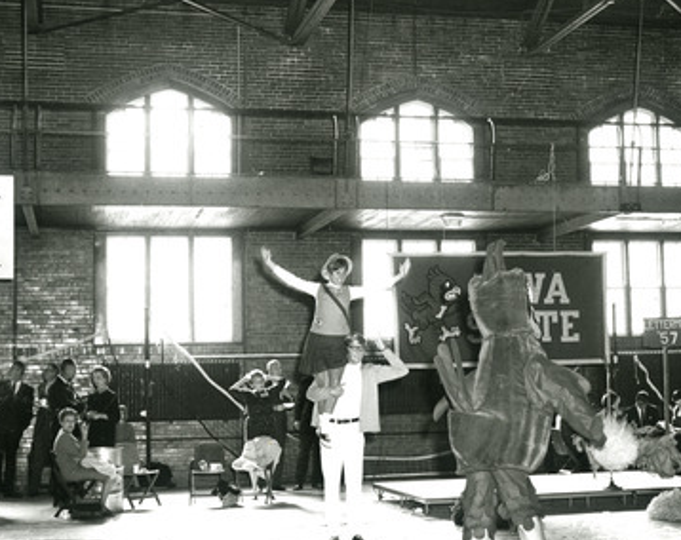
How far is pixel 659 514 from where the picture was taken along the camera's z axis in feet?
32.2

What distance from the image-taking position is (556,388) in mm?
6279

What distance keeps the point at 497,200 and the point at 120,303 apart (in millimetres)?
5130

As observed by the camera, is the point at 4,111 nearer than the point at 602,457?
No

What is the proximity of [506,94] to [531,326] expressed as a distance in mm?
11992

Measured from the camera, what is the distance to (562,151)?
18082mm

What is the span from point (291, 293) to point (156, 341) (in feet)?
6.27

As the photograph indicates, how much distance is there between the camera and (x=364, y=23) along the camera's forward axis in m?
17.7

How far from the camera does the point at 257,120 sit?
17.1m

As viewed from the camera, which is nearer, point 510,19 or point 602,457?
point 602,457

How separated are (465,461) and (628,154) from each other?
12928 mm

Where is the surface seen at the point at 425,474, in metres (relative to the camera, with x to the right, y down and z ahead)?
(1.14, 2.72, 16.91)

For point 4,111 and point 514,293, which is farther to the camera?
point 4,111

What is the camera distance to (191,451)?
53.8 ft

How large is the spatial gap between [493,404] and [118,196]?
8978 mm

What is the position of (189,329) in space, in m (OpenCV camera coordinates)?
(-2.00, 0.78, 16.80)

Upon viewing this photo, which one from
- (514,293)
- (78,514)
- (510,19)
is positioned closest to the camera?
(514,293)

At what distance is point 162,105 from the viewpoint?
1704 centimetres

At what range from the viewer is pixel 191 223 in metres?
16.4

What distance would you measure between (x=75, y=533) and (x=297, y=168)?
7.76 metres

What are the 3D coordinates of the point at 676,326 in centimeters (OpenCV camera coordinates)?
(431, 72, 1595)

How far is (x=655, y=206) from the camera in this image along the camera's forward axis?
52.0ft

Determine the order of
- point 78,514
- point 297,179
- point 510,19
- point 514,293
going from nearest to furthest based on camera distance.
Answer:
point 514,293, point 78,514, point 297,179, point 510,19
